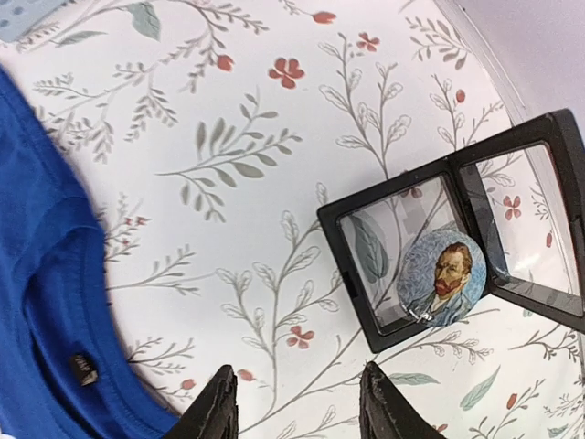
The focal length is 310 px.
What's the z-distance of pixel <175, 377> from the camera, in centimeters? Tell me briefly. Along the camera's viewing axis, pixel <175, 377> is 13.5 centimeters out.
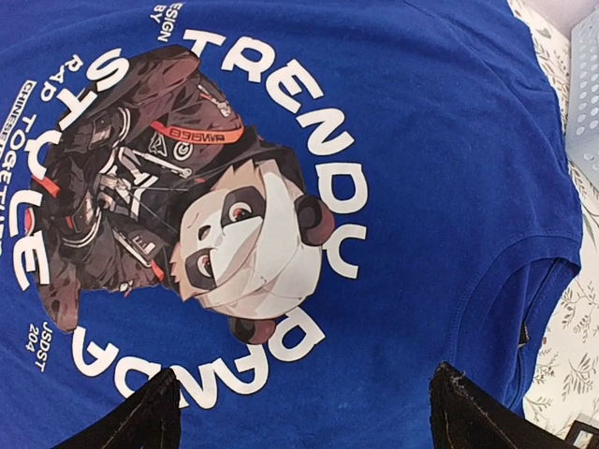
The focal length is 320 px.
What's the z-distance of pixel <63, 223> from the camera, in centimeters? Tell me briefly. Along the camera's viewing axis, pixel <63, 223> is 14.7 centimeters out.
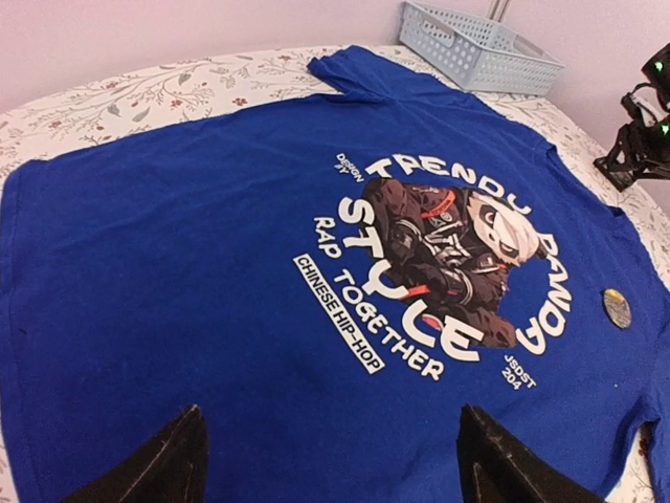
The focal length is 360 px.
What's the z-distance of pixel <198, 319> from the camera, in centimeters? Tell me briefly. Along the camera's viewing axis, pixel <198, 319> is 20.2 centimeters out.
